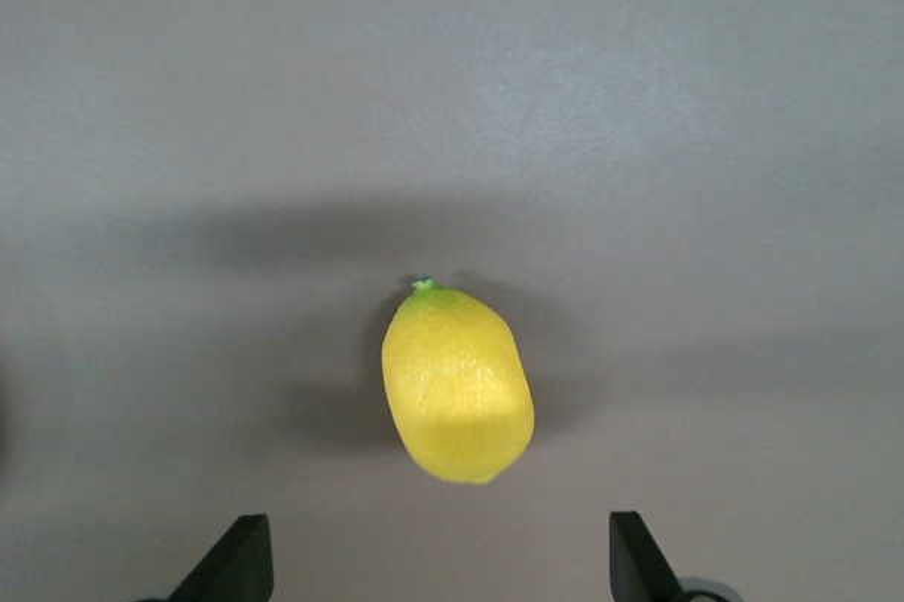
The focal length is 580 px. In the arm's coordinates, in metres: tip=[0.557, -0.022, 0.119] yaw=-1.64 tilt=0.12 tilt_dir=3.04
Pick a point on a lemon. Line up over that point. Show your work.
Lemon: pixel (458, 388)
Going straight down, the gripper lands at: (450, 427)
Offset right in the image: about 0.003 m
Offset up in the image: about 0.015 m
Image right, in the arm's axes = (cos(yaw), sin(yaw)) = (cos(-1.64), sin(-1.64)) = (-0.069, -0.998)
Image up, in the arm's axes = (-sin(yaw), cos(yaw)) = (0.998, -0.069)
Move = offset right * image right + offset up * image up = 0.003 * (-0.069, -0.998) + 0.015 * (0.998, -0.069) = (0.015, -0.004) m
Target = tip + move = (0.557, -0.022) + (0.015, -0.004) = (0.572, -0.026) m
Length of the move = sqrt(0.015^2 + (-0.004)^2) = 0.016 m
Lined up before moving (within 0.02 m)? 0.016 < 0.02, so yes
